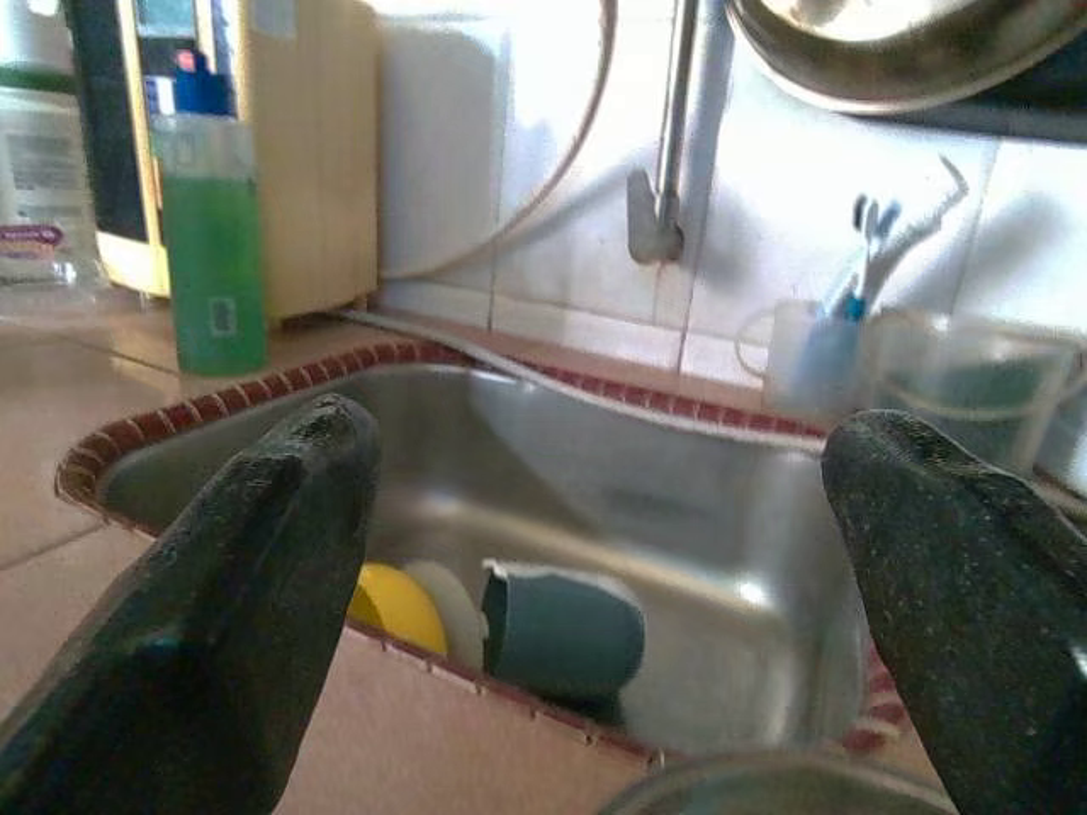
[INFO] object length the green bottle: 20.4 centimetres
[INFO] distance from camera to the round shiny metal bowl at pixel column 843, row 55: 42.5 centimetres
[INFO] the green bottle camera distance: 42.3 centimetres
